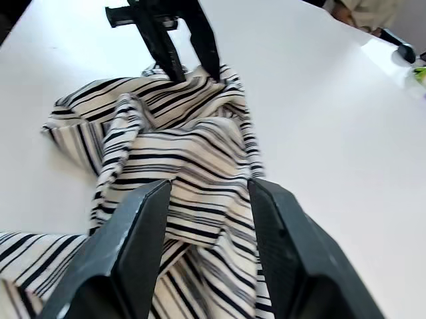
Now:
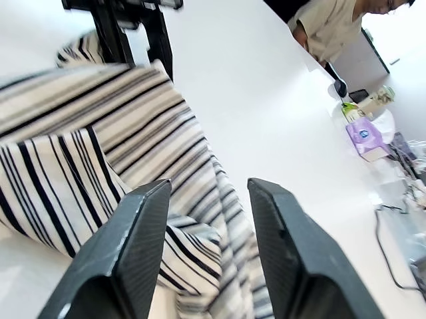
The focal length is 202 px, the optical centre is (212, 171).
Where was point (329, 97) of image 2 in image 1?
[395, 66]
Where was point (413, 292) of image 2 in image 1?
out of view
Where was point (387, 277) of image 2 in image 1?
out of view
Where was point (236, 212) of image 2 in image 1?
hidden
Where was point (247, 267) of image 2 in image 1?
hidden
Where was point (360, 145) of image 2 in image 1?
out of view
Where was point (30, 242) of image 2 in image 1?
hidden
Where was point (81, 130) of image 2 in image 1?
moved
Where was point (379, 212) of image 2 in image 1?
out of view
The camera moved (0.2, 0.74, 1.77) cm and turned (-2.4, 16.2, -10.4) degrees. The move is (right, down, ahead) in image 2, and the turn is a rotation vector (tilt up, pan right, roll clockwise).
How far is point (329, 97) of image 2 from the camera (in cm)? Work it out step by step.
In image 1: (395, 66)
Lens distortion: small
Corrected for the turn = (395, 66) rotated by (2.4, -16.2, 10.4) degrees = (325, 100)
Shift in x = 325 - 329 = -4 px, too small to triangulate
Depth ≈ 72.4 cm
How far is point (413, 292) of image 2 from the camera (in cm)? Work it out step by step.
In image 1: out of view, so can't triangulate
Depth ≈ 43.0 cm
